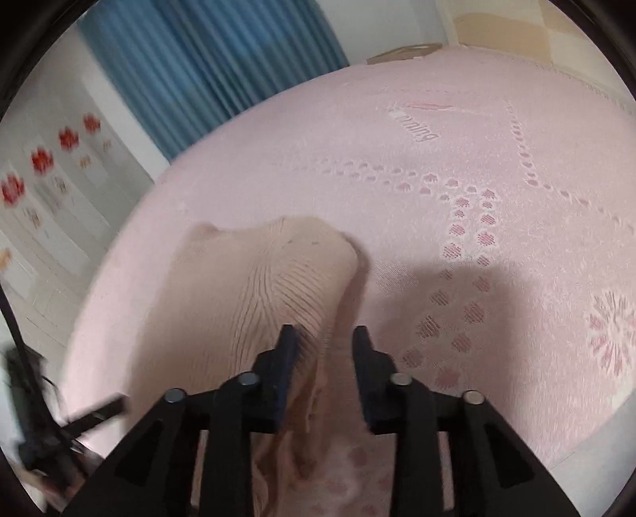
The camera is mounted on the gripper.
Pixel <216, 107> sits 163.3 cm from the camera.
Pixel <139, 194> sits 183.6 cm from the camera.
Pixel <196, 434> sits 6.2 cm from the camera.
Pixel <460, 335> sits 14.0 cm from the camera.
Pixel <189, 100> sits 150.8 cm from the camera.
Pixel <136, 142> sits 168.6 cm from the camera.
